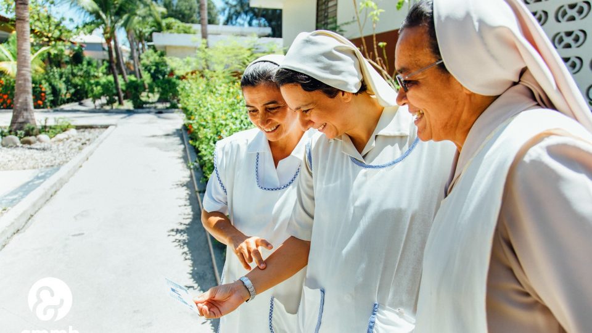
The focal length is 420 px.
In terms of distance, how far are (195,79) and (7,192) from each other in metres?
8.91

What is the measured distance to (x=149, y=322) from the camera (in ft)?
11.7

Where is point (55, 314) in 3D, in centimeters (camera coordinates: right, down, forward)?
(-207, 127, 364)

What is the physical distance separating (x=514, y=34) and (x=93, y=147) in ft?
38.7

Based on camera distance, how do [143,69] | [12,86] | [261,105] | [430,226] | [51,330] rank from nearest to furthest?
[430,226], [261,105], [51,330], [12,86], [143,69]

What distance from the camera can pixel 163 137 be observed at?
13.7 m

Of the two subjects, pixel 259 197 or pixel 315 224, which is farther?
pixel 259 197

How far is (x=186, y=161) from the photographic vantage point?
392 inches

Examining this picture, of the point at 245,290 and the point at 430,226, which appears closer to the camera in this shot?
the point at 430,226

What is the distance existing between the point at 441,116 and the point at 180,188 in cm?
698

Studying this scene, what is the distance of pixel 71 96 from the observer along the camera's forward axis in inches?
1087

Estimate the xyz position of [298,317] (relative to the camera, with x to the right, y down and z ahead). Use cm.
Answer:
(1, 62, 174)

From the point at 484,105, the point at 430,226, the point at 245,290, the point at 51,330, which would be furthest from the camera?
the point at 51,330

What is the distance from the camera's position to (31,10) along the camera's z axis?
24.2 metres

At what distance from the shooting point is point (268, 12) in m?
43.0

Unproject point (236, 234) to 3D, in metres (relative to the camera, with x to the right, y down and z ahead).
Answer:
(-0.28, 0.31, 1.97)

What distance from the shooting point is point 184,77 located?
906 inches

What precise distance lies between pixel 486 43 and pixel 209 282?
12.5 feet

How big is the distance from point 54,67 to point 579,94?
31.9 m

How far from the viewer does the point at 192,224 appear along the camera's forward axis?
5863 millimetres

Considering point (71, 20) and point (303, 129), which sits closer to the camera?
point (303, 129)

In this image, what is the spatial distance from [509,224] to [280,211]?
125 cm

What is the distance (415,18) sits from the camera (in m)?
1.10
